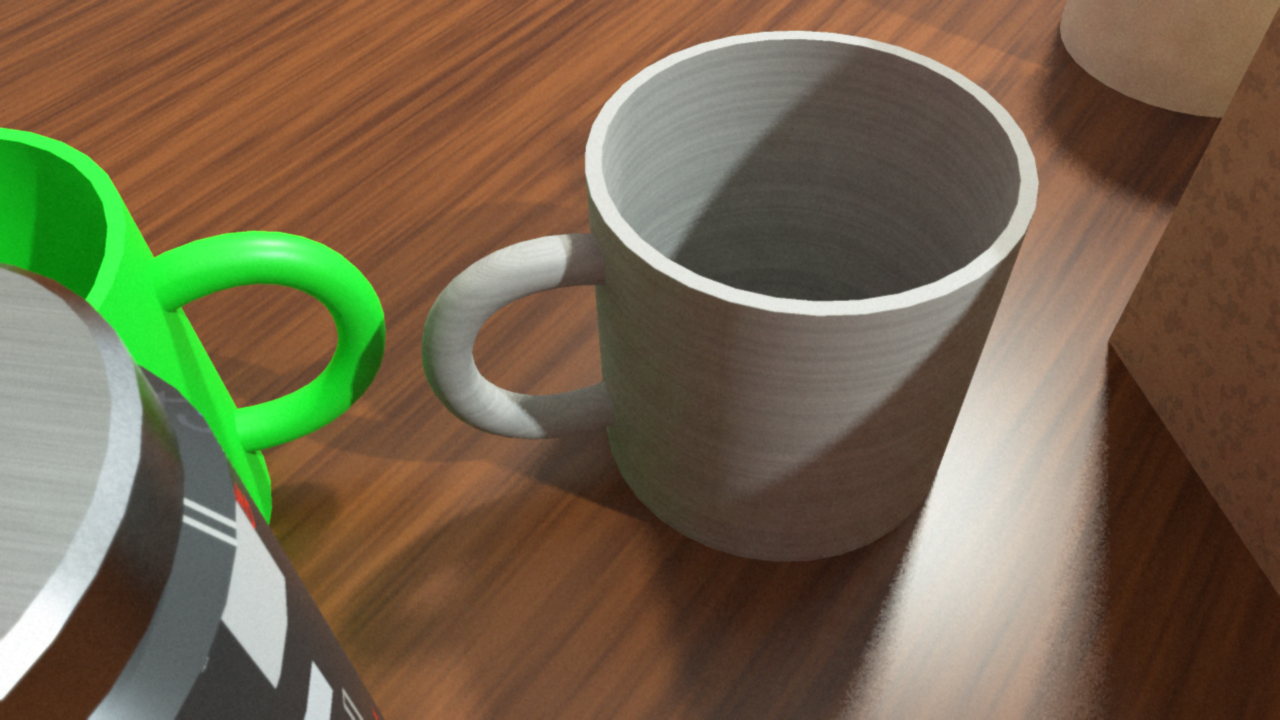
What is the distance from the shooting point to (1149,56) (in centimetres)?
31.0

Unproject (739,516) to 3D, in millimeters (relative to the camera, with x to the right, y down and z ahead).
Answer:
(21, 33, 205)

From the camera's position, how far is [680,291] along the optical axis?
163mm

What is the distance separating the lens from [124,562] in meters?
0.089

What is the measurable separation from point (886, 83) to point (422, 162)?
0.516ft

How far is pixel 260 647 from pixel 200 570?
0.046 ft

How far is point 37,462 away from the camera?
0.090 m

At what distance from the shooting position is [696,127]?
217 millimetres

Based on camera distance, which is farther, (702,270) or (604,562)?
(702,270)

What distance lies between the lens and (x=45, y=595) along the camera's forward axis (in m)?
0.082

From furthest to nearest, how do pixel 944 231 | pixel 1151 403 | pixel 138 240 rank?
1. pixel 1151 403
2. pixel 944 231
3. pixel 138 240

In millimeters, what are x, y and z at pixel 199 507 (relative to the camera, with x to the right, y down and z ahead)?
(-48, 16, 107)

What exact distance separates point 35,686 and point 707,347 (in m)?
0.111

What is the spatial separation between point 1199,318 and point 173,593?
0.212m

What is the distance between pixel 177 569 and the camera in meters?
0.101

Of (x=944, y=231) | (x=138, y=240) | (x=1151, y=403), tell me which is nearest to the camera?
(x=138, y=240)

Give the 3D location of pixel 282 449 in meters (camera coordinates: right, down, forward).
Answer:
(-0.087, 0.022, 0.238)

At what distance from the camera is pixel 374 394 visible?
249mm

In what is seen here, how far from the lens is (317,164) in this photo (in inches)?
12.18

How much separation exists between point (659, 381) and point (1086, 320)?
0.137m

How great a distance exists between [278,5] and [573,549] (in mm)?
263

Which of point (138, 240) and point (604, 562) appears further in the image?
point (604, 562)

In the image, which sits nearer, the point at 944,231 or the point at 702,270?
the point at 944,231
